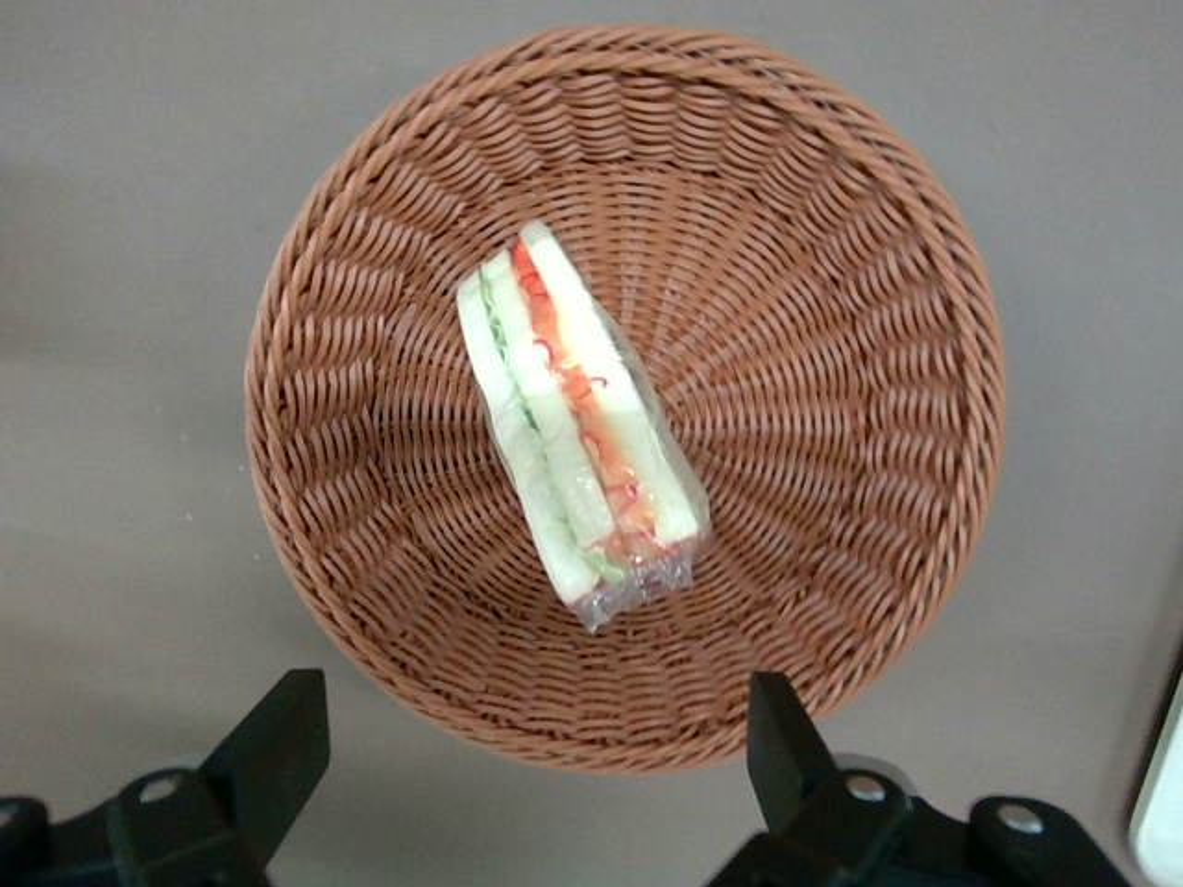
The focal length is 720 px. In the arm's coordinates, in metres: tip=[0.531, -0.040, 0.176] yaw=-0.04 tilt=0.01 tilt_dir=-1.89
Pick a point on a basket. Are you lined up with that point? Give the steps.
Basket: pixel (834, 368)
Where the gripper would land: (554, 607)
Error right in the image ≈ 0.116 m
Error up in the image ≈ 0.062 m
Image right, in the arm's axes = (cos(yaw), sin(yaw)) = (cos(-0.04), sin(-0.04)) = (0.999, -0.040)
Image up, in the arm's axes = (-sin(yaw), cos(yaw)) = (0.040, 0.999)
Move = error right · image right + error up · image up = 0.116 · (0.999, -0.040) + 0.062 · (0.040, 0.999) = (0.118, 0.057) m
Goal = tip + move = (0.531, -0.040) + (0.118, 0.057) = (0.649, 0.017) m
Length of the move = √(0.118² + 0.057²) = 0.131 m
Lined up (within 0.02 m)? 0.131 ≥ 0.02, so no
